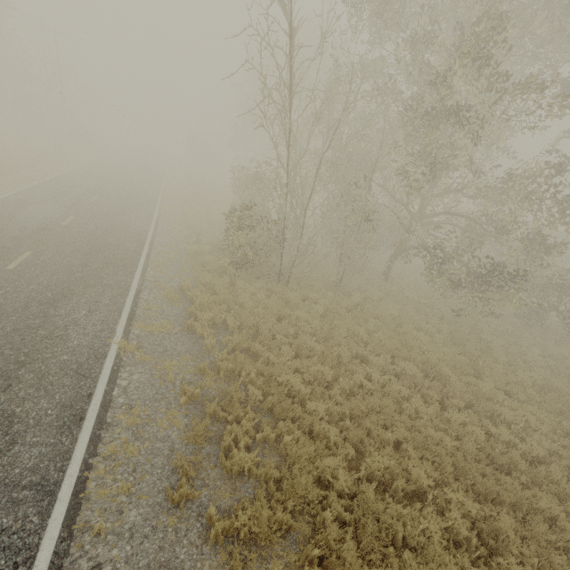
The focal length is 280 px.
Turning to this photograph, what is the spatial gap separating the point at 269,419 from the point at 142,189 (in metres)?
23.4

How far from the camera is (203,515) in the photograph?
4754mm

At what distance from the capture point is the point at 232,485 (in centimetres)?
527

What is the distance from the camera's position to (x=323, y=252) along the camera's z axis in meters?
20.3

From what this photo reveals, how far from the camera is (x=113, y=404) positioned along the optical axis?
610 cm

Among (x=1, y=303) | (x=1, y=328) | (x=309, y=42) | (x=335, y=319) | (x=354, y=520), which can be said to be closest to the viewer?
(x=354, y=520)

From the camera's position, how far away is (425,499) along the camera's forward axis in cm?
608

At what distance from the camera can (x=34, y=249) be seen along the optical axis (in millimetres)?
10570

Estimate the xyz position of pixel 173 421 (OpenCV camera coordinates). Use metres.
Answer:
(-2.40, 2.93, 6.12)

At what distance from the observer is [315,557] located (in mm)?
4488

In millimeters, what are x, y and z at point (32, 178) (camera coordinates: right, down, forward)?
(-16999, -7165, 19188)

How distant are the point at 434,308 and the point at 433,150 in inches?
351

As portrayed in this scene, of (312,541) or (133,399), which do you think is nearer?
(312,541)

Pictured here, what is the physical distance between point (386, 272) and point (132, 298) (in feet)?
45.8

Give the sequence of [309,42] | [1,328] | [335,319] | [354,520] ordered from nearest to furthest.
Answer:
1. [354,520]
2. [1,328]
3. [335,319]
4. [309,42]

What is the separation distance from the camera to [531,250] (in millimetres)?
12375

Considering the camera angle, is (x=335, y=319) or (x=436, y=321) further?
(x=436, y=321)

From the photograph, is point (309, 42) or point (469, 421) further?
point (309, 42)

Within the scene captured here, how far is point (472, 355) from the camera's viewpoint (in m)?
12.3

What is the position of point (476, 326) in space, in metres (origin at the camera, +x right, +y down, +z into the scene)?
(9.98, 2.16, 14.89)

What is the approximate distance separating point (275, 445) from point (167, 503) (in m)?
2.31

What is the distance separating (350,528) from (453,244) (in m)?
13.3
